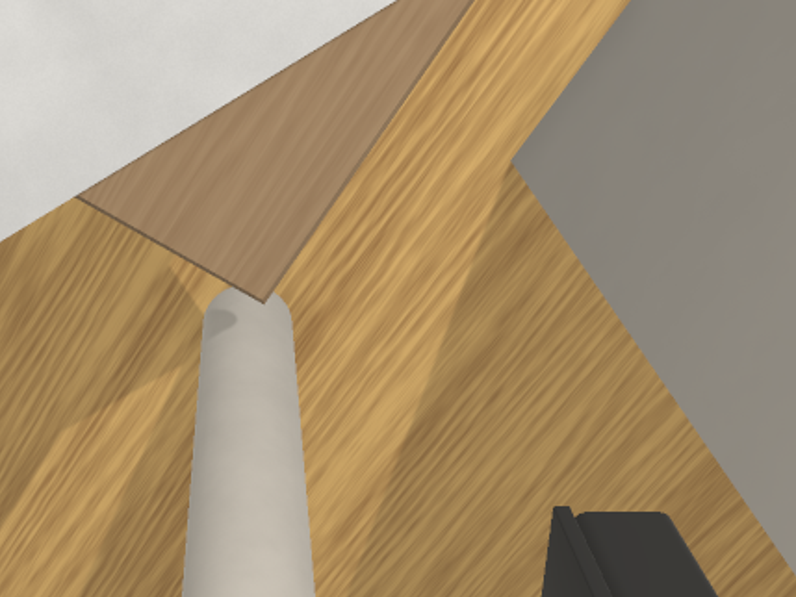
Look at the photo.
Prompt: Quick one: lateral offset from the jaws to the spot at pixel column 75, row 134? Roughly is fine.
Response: 0.05 metres left

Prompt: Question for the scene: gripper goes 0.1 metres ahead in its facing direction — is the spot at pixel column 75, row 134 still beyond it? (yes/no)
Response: yes

